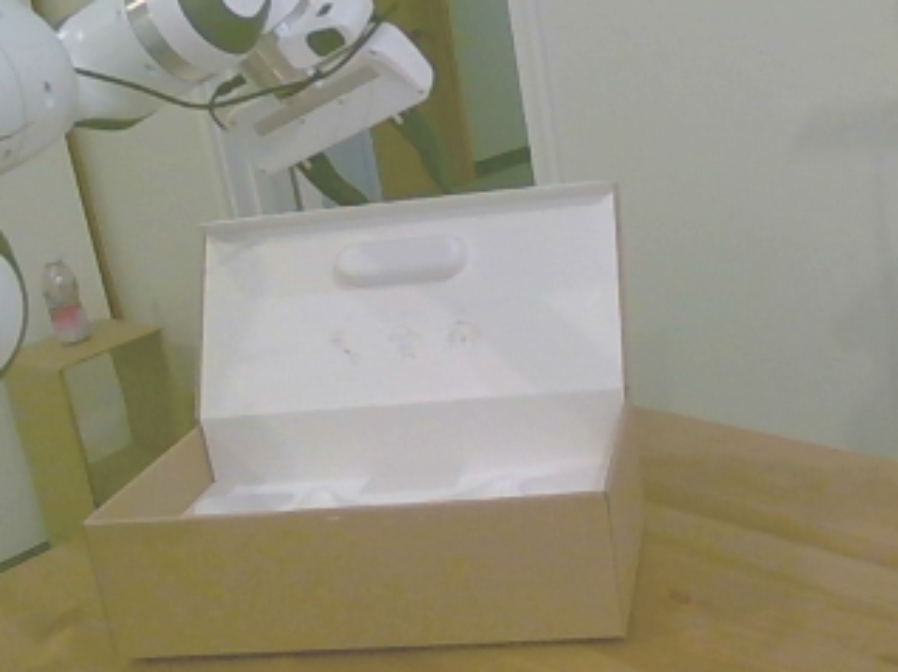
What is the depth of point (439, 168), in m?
1.043
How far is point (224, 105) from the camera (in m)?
1.024
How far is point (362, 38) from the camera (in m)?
0.953
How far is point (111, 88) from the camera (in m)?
0.864
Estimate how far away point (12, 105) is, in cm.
63.2
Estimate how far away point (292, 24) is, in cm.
94.3
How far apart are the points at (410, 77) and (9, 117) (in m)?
0.383
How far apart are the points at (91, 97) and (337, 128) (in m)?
0.216
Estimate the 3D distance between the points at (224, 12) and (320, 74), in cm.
14.4
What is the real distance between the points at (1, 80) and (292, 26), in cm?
33.6
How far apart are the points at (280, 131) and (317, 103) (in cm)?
4.9
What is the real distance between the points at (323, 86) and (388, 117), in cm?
6.3
